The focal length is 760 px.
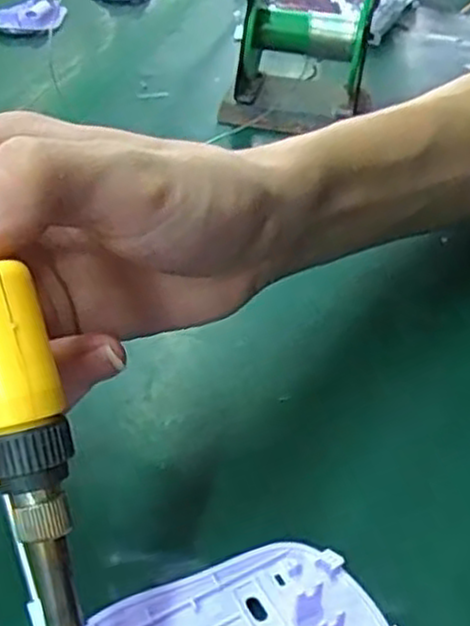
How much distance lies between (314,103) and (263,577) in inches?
14.09

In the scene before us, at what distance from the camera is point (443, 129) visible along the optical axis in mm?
321

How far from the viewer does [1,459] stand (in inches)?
6.24

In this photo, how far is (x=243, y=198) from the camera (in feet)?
0.718

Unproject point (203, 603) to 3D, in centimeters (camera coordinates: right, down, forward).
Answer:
(-0.9, 8.1, 21.9)

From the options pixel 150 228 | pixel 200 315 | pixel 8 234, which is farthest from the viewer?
pixel 200 315

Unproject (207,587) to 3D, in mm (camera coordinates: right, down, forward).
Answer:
(-8, 78, 223)

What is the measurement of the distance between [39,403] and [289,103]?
386 millimetres

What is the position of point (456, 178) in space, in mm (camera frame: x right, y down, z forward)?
(92, -57, 330)

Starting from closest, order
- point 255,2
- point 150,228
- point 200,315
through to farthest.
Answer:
point 150,228
point 200,315
point 255,2

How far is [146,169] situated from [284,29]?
13.37 inches

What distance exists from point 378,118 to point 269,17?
215mm

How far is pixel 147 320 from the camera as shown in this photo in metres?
0.248

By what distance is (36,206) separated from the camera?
168 mm

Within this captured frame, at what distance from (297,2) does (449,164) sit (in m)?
0.388

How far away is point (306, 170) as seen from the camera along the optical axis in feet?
0.813

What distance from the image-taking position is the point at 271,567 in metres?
0.230

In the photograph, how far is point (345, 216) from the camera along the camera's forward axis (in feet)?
0.915

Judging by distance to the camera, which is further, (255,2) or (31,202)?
(255,2)

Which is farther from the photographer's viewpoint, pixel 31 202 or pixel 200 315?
pixel 200 315

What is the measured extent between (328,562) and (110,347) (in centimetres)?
9.2

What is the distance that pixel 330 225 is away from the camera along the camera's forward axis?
0.901 ft

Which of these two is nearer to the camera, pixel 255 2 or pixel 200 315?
pixel 200 315
